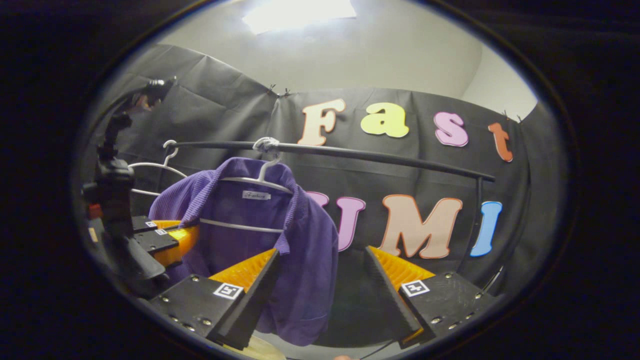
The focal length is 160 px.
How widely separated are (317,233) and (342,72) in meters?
1.121

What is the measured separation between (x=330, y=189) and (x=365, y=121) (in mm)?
426

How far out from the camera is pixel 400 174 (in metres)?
0.597

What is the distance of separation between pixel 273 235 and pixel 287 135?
29.11 inches

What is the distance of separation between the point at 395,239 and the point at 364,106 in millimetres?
758

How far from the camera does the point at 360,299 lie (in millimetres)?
495

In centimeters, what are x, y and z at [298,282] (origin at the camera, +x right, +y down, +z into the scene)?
(-5.0, 24.9, 29.1)

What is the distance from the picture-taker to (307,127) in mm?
833

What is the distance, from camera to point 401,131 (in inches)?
25.37

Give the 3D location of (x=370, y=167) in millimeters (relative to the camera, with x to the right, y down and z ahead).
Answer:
(208, -80, 649)

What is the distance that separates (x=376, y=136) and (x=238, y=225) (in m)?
0.684

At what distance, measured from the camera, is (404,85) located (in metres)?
0.737

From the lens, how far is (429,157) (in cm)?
58.4

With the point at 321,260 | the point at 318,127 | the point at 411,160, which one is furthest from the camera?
the point at 318,127

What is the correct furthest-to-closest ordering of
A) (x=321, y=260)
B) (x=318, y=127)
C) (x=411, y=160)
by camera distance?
(x=318, y=127)
(x=321, y=260)
(x=411, y=160)

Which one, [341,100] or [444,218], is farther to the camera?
[341,100]

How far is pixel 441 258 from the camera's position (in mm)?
468

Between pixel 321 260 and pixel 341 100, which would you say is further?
pixel 341 100

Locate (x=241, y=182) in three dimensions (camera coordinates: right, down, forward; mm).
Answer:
(-139, -4, 256)

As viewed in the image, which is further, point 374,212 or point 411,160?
point 374,212

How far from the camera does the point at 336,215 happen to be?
64.8cm

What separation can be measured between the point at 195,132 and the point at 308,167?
1.923ft

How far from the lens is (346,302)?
50.4 cm
